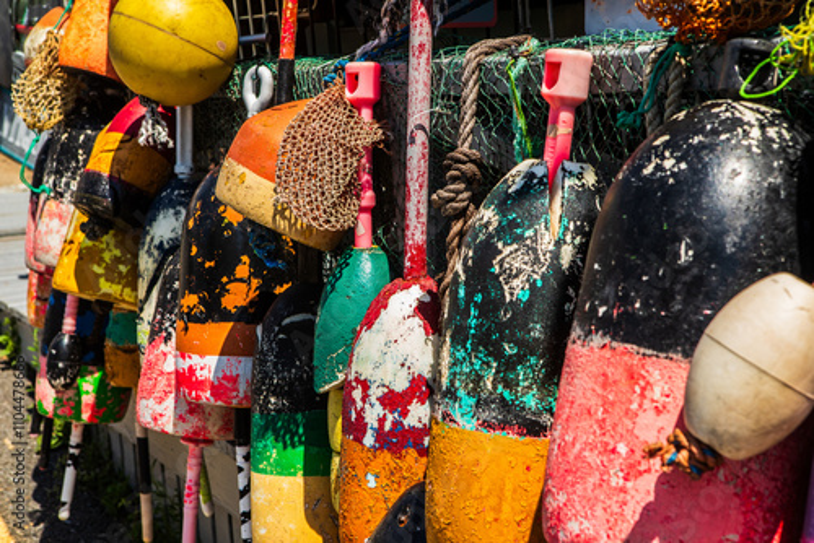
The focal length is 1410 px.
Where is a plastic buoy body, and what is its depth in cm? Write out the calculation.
Position in the image: (222, 299)
Edges: (217, 173), (218, 403)
Size in pixels = sqrt((218 - 217)^2 + (403 - 173)^2) = 230 px
Real size: about 32.0 cm
Depth = focal length * real size / size in pixels = 1410 * 32.0 / 230 = 196.2 cm
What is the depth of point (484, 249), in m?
1.46
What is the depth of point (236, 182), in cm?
177.9
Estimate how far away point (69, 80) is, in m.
2.48
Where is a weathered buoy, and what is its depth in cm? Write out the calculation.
Position in the image: (357, 260)
Edges: (334, 387), (373, 62)
Size in pixels = sqrt((373 - 334)^2 + (387 - 62)^2) = 327 px
Real size: about 40.8 cm
Depth = focal length * real size / size in pixels = 1410 * 40.8 / 327 = 175.9 cm
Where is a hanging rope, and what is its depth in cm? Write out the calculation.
Position in the image: (464, 156)
Edges: (442, 303), (487, 39)
Size in pixels = sqrt((487 - 442)^2 + (303 - 39)^2) = 268 px
Real size: about 30.8 cm
Depth = focal length * real size / size in pixels = 1410 * 30.8 / 268 = 162.0 cm
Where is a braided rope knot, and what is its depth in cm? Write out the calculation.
Position in the image: (684, 454)
Edges: (645, 446), (722, 462)
Size in pixels = sqrt((722 - 645)^2 + (462 - 446)^2) = 79 px
Real size: about 6.9 cm
Depth = focal length * real size / size in pixels = 1410 * 6.9 / 79 = 123.2 cm
